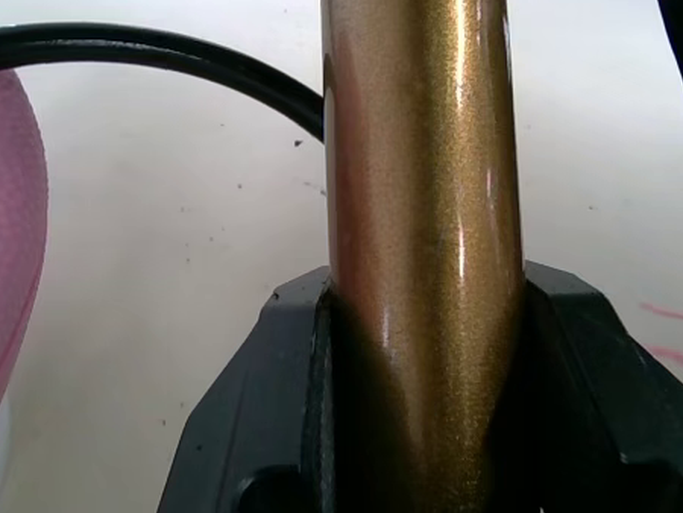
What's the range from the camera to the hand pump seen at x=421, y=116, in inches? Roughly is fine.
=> 3 inches
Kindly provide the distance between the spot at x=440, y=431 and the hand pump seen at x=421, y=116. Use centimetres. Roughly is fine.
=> 4 centimetres
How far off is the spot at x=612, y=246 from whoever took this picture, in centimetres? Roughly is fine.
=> 21 centimetres
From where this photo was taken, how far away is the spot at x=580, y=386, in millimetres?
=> 61 millimetres
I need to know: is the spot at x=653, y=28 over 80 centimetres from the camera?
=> no
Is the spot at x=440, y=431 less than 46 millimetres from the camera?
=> no
